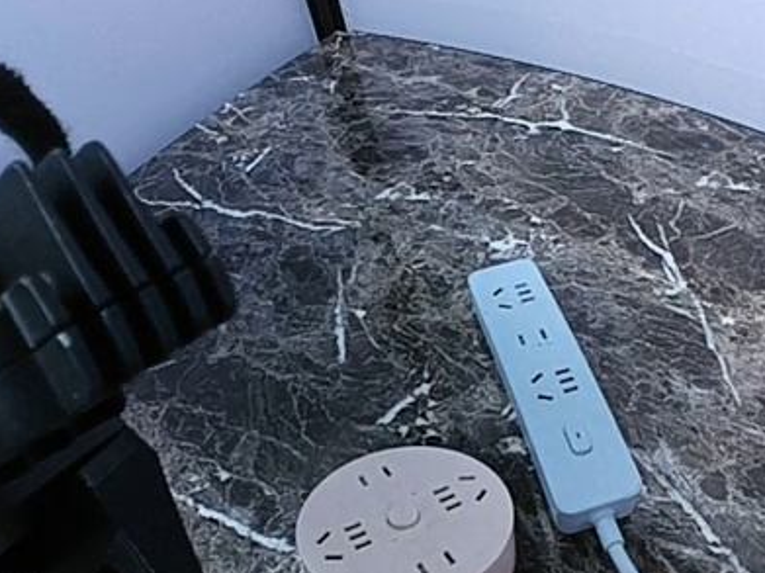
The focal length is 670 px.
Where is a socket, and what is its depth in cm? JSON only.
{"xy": [582, 460], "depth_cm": 31.2}
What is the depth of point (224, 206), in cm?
55.8
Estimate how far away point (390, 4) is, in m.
0.70
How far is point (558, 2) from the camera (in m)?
0.56
